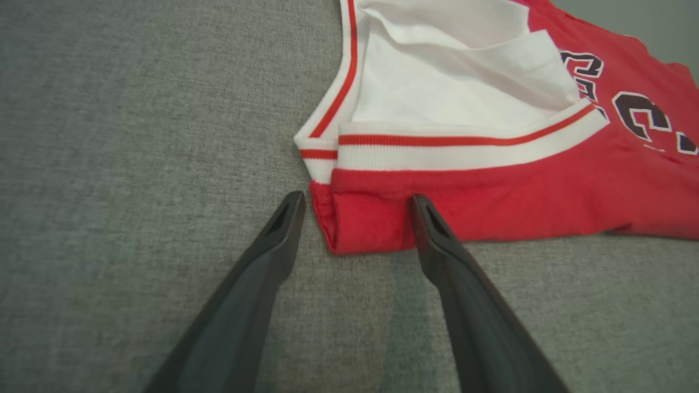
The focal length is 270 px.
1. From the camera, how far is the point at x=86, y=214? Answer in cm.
7.4
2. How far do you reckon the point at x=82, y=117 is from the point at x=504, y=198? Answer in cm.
16.3
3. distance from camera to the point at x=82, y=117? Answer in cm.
8.4
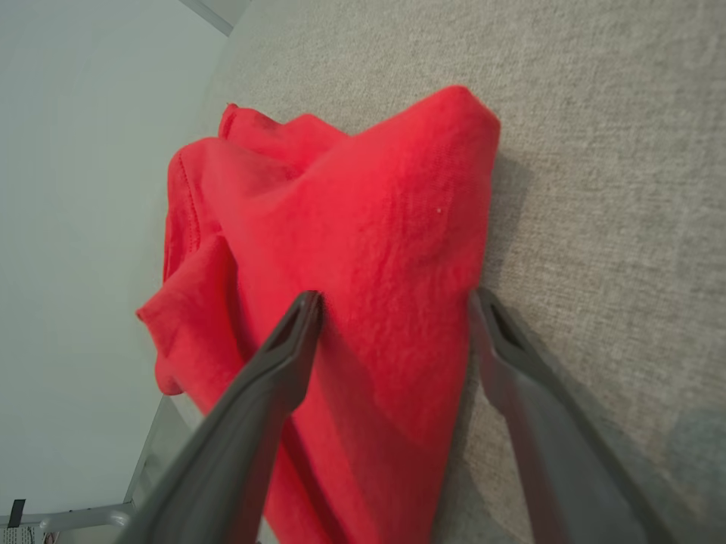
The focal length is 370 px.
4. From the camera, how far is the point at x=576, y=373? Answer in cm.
8.5
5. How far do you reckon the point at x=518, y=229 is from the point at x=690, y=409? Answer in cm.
5.6
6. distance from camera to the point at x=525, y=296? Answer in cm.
9.7
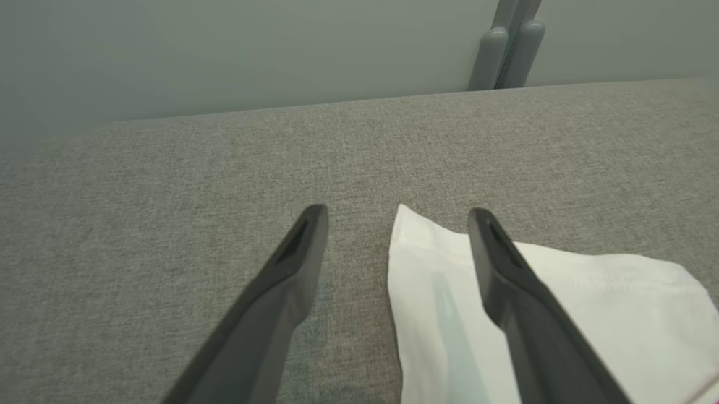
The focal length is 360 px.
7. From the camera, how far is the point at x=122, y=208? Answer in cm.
17.7
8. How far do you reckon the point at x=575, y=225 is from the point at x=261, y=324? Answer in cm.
16.2
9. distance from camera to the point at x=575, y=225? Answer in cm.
17.1
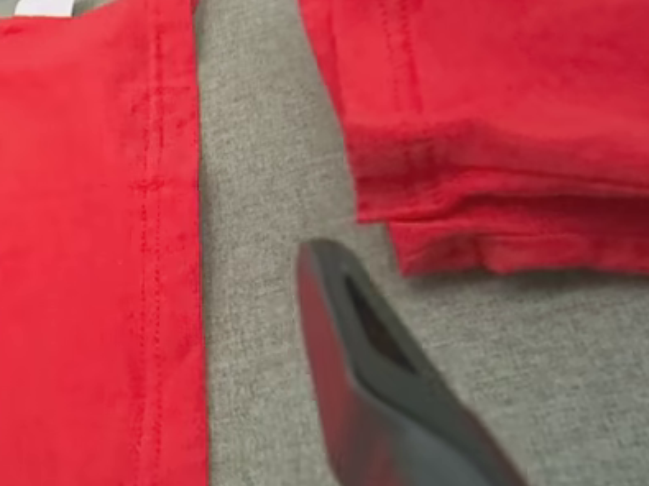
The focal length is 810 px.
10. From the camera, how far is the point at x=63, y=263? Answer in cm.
23.5
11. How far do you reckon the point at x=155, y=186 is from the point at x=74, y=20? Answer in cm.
11.5
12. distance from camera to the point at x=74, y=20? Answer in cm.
31.6
